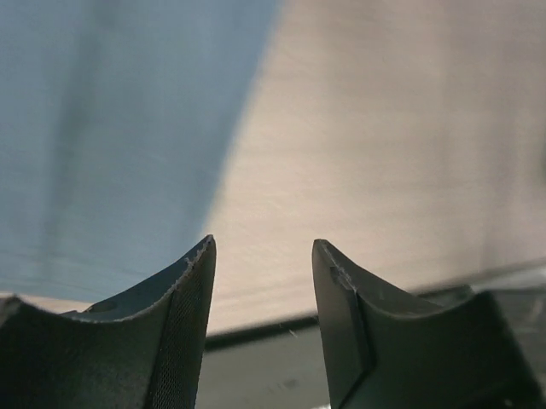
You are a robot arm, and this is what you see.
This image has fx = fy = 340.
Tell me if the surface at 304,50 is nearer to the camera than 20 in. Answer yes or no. Yes.
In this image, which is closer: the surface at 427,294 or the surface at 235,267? The surface at 235,267.
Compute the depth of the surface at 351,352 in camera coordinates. 3.3 in.
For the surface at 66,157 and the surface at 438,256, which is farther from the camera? The surface at 438,256.
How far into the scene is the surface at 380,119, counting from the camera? 13.1 in.
